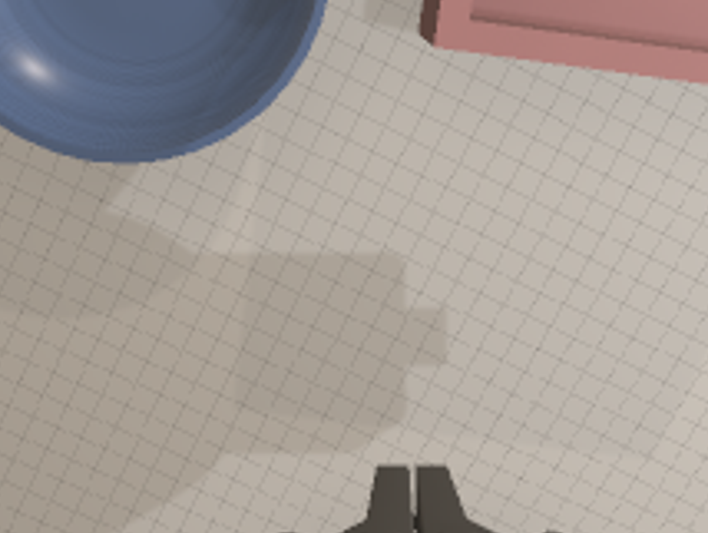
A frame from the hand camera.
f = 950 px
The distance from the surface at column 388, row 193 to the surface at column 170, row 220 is seven centimetres.
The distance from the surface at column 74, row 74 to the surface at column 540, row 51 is fourteen centimetres.
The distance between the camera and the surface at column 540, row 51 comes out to twenty-three centimetres.
